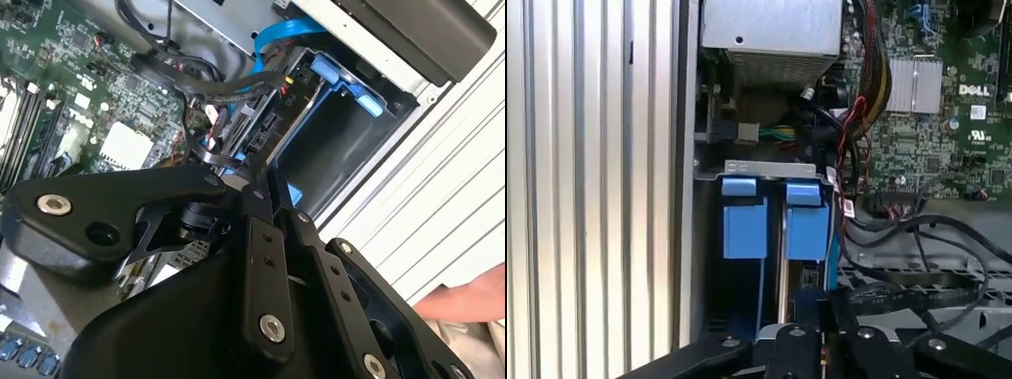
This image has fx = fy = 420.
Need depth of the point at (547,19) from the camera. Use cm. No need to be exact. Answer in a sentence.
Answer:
Measured from the camera, the point at (547,19) is 33 centimetres away.
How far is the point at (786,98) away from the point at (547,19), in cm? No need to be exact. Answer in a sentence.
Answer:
In the real scene, the point at (786,98) and the point at (547,19) are separated by 20 centimetres, point to point.
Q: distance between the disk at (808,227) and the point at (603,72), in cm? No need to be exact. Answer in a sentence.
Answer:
The direct distance between the disk at (808,227) and the point at (603,72) works out to 23 centimetres.
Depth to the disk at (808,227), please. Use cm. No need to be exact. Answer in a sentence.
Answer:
In this image, the depth of the disk at (808,227) is roughly 20 centimetres.
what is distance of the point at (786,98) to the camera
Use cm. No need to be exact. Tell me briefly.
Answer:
The depth of the point at (786,98) is 32 centimetres.
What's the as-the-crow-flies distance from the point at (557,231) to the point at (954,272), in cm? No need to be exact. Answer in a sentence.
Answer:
Going straight from the point at (557,231) to the point at (954,272) covers 33 centimetres.
